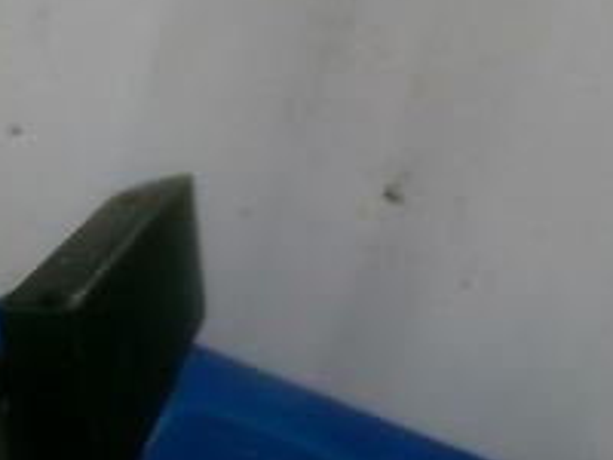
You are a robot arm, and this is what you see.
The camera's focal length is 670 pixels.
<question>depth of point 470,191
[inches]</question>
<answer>~9 inches</answer>
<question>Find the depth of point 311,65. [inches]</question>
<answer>~10 inches</answer>
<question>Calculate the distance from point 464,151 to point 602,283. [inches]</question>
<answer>~3 inches</answer>
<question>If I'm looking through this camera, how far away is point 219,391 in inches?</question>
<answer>~10 inches</answer>
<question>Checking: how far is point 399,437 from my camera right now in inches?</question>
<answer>~10 inches</answer>
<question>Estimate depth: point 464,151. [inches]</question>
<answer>~9 inches</answer>
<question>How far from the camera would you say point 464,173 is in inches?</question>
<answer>~9 inches</answer>
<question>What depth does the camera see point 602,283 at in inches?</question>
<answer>~9 inches</answer>
